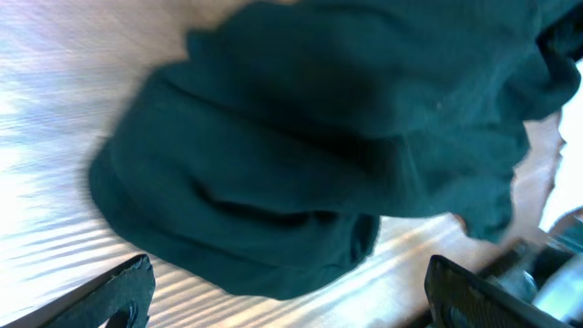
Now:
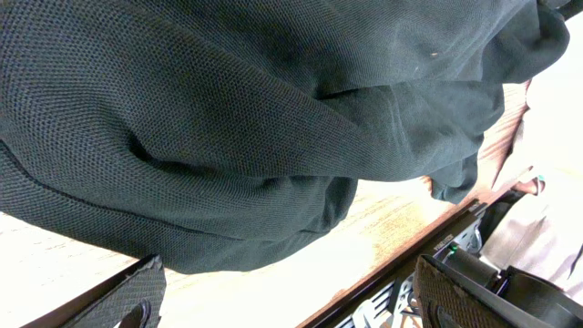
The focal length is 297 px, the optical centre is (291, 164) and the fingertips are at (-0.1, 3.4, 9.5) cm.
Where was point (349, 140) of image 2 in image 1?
[359, 184]
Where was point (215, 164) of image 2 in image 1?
[255, 202]
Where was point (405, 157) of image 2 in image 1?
[418, 196]
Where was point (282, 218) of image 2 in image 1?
[310, 250]
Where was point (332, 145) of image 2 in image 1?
[345, 188]
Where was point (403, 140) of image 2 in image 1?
[415, 182]
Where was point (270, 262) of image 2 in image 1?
[303, 293]
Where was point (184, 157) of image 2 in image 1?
[233, 197]
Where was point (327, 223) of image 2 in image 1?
[353, 259]
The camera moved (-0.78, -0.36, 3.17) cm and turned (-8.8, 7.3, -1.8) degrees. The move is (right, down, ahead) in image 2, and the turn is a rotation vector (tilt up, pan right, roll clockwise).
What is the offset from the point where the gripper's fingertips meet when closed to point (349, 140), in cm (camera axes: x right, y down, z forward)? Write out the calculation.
In image 1: (359, 184)
Lens distortion: small
Without the rotation = (359, 184) rotated by (8.8, -7.3, 1.8) degrees = (320, 140)
Shift in x = 320 − 349 = -29 px
Pixels from centre = 320 − 291 = 29 px
Depth = (focal length × move right − pixels from centre × move ahead) ÷ shift = (297 × (-0.78) − 29 × 3.17) ÷ (-29) = (-231.66 − 91.93) ÷ (-29) = -323.59 ÷ (-29) = 11.2 cm
Right of the camera = (x − centre x) × depth ÷ focal length = (349 − 291) × 11.2 ÷ 297 = 2.2 cm
Down from the camera = (y − centre y) × depth ÷ focal length = (140 − 164) × 11.2 ÷ 297 = -0.9 cm
Offset = (right, down, depth) − fingertips = (2.2, -0.9, 11.2) − (-0.1, 3.4, 9.5) = (2.3, -4.3, 1.7) cm
Is that point where the fingertips would close? no
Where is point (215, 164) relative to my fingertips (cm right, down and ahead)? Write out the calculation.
In image 1: (255, 202)
Lens distortion: small
Without the rotation = (255, 202) rotated by (8.8, -7.3, 1.8) degrees = (216, 155)
Shift in y = 155 − 164 = -9 px, too small to triangulate
Depth by eye ≈ 9.2 cm
Right of the camera = (x − centre x) × depth ÷ focal length = (215 − 291) × 9.2 ÷ 297 = -2.4 cm
Down from the camera = (y − centre y) × depth ÷ focal length = (164 − 164) × 9.2 ÷ 297 = 0.0 cm
Offset = (right, down, depth) − fingertips = (-2.4, 0.0, 9.2) − (-0.1, 3.4, 9.5) = (-2.3, -3.4, -0.3) cm
Is that point where the fingertips would close? no
